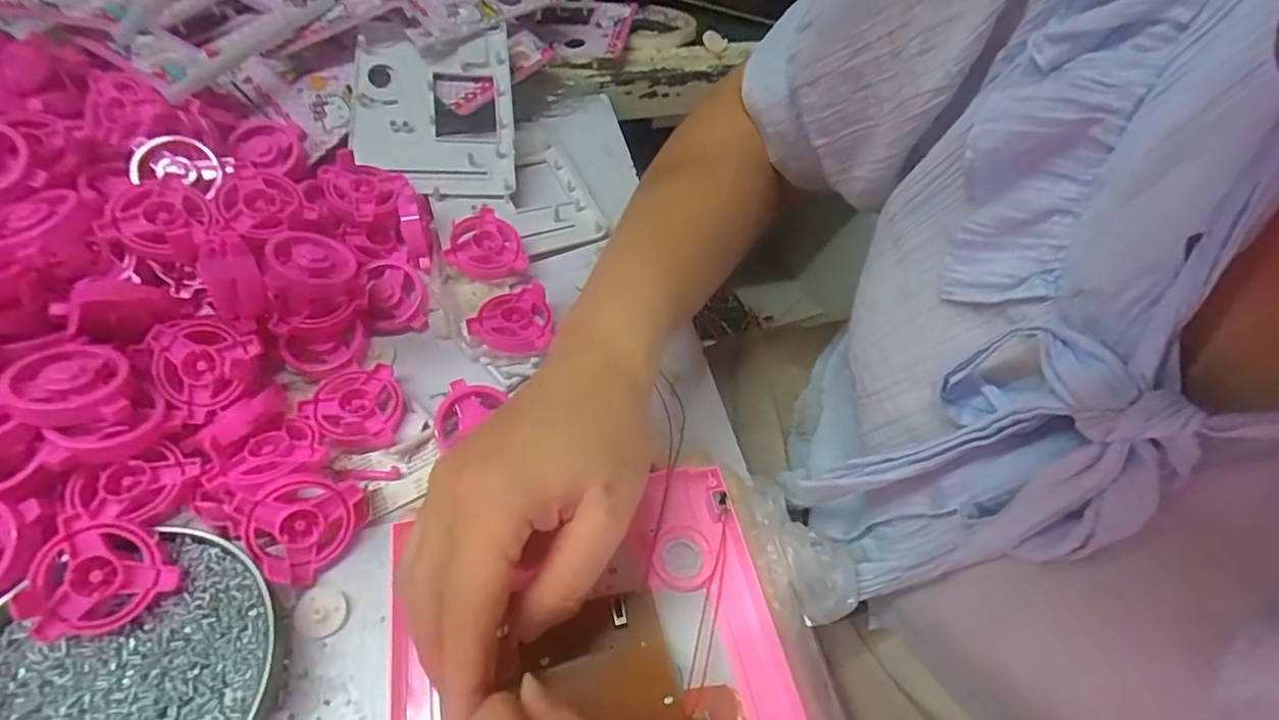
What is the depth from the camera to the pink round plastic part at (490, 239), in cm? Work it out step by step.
Opposite edges: (442, 253), (527, 254)
Real size across the view ~ 6.0 cm
Size in the image = sqrt((527 - 442)**2 + (254 - 253)**2) = 85 px
Focal length ~ 590 px
Depth = focal length * real size / size in the image = 590 * 6.0 / 85 = 41.6 cm
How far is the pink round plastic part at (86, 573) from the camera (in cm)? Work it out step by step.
Opposite edges: (17, 619), (152, 528)
Real size across the view ~ 7.5 cm
Size in the image = sqrt((152 - 17)**2 + (619 - 528)**2) = 163 px
Depth = focal length * real size / size in the image = 590 * 7.5 / 163 = 27.1 cm
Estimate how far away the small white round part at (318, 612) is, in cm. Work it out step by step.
Opposite edges: (293, 612), (349, 612)
Real size across the view ~ 2.8 cm
Size in the image = 349 - 293 = 56 px
Depth = focal length * real size / size in the image = 590 * 2.8 / 56 = 29.5 cm
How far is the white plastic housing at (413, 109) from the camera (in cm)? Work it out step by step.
Opposite edges: (495, 27), (494, 197)
Real size across the view ~ 13.1 cm
Size in the image = sqrt((495 - 494)**2 + (197 - 27)**2) = 170 px
Depth = focal length * real size / size in the image = 590 * 13.1 / 170 = 45.5 cm
